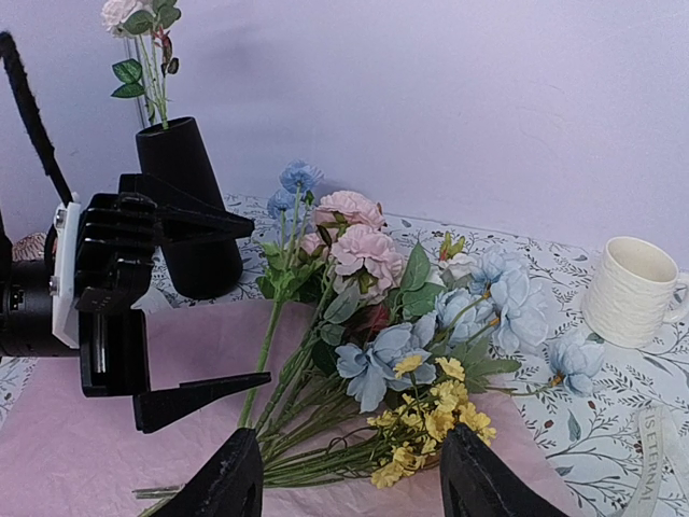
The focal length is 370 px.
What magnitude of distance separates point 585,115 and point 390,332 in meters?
0.380

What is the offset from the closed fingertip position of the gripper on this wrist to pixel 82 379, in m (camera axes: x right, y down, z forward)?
(-0.127, 0.007, 0.043)

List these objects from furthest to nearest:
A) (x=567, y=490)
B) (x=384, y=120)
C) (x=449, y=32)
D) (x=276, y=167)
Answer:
(x=276, y=167) → (x=384, y=120) → (x=449, y=32) → (x=567, y=490)

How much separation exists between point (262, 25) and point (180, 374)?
53.0 centimetres

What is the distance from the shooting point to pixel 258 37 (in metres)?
0.524

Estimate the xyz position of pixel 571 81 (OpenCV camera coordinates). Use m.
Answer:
(0.284, -0.220, 0.366)

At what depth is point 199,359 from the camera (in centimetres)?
34.8

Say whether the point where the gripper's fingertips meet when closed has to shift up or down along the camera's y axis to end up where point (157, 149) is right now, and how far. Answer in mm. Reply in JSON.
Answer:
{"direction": "up", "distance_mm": 164}

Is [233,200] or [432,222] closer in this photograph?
[432,222]

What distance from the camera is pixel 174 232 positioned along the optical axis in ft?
0.747

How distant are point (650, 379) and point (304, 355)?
1.116 ft

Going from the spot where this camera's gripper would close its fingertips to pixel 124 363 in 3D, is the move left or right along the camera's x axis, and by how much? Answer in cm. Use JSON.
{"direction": "left", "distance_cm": 11.9}

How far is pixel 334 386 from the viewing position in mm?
292

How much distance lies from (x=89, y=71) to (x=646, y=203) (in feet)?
3.317

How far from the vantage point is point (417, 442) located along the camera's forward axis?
0.725 feet

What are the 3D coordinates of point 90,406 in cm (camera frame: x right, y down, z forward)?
(-26.1, 15.4, 29.0)

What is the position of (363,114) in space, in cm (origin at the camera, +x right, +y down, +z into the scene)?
(2.6, -21.3, 52.5)

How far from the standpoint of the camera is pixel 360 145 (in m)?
0.556

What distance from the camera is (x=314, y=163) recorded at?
2.003 ft

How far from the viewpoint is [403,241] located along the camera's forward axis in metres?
0.520

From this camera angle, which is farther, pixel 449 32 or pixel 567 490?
pixel 449 32

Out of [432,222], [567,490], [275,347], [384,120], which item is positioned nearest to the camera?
[567,490]

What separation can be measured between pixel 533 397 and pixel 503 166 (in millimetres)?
320

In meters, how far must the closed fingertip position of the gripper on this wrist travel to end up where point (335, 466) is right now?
0.164

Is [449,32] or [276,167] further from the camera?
[276,167]

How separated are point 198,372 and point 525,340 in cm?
30.4

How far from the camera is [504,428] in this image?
0.256 meters
